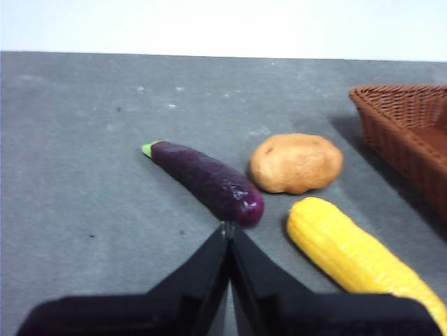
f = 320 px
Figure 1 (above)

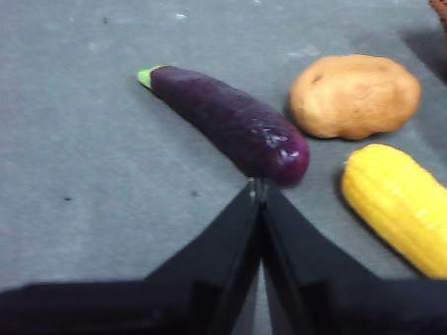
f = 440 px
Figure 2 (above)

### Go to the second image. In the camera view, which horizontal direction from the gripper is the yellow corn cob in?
right

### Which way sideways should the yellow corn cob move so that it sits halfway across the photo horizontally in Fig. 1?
left

